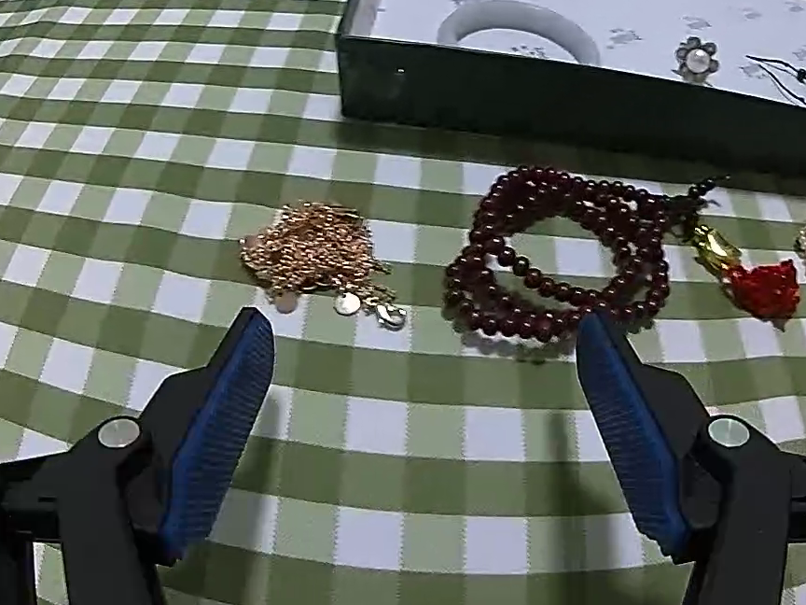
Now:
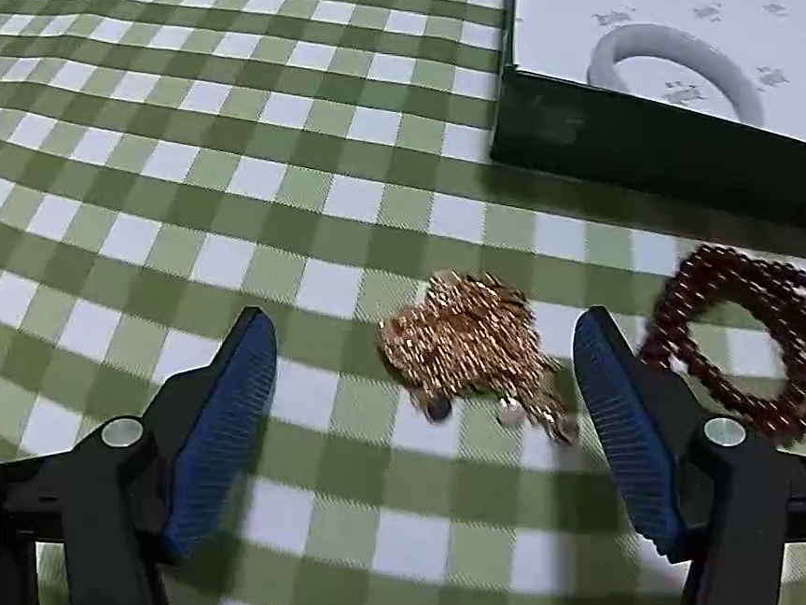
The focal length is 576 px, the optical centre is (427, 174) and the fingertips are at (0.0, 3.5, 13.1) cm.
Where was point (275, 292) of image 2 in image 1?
[165, 225]
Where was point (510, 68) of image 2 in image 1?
[340, 36]
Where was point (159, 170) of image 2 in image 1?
[83, 147]
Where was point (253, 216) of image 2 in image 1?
[152, 172]
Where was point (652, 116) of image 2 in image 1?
[474, 63]
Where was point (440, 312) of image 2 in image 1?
[289, 227]
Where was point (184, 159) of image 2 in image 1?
[102, 137]
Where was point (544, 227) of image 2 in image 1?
[384, 164]
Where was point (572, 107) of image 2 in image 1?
[396, 62]
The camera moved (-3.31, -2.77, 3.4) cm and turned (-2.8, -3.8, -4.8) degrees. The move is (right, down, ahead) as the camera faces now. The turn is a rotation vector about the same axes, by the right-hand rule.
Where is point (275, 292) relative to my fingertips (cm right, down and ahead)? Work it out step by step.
Match in image 1: (165, 225)
Lens distortion: noticeable, but triangulation still works here
Corrected for the turn = (165, 225) rotated by (2.8, 3.8, 4.8) degrees = (208, 176)
Disparity in y = 176 - 292 = -116 px
Pixels from centre = 176 - 174 = 2 px
Depth = (focal length * move down - pixels from centre * move ahead) / disparity = (576 * (-2.77) - 2 * 3.4) / (-116) = (-1595.52 - 6.8) / (-116) = -1602.32 / (-116) = 13.8 cm
Right of the camera: about -3.8 cm
Down from the camera: about 3.0 cm
Offset = (right, down, depth) - fingertips = (-3.8, 3.0, 13.8) - (0.0, 3.5, 13.1) = (-3.8, -0.5, 0.7) cm
Would closing now pinch that exact spot? maybe
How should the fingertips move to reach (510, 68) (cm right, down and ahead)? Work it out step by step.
Match in image 1: (340, 36)
Lens distortion: small
Corrected for the turn = (340, 36) rotated by (2.8, 3.8, 4.8) degrees = (391, 2)
Disparity in x = 391 - 510 = -119 px
Pixels from centre = 391 - 427 = -36 px
Depth = (focal length * move right - pixels from centre * move ahead) / disparity = (576 * (-3.31) - (-36) * 3.4) / (-119) = (-1906.56 - (-122.4)) / (-119) = -1784.16 / (-119) = 15.0 cm
Right of the camera = (x - centre x) * depth / focal length = (510 - 427) * 15.0 / 576 = 2.2 cm
Down from the camera = (y - centre y) * depth / focal length = (68 - 174) * 15.0 / 576 = -2.8 cm
Offset = (right, down, depth) - fingertips = (2.2, -2.8, 15.0) - (0.0, 3.5, 13.1) = (2.2, -6.3, 1.9) cm
Would closing now pinch that exact spot? no
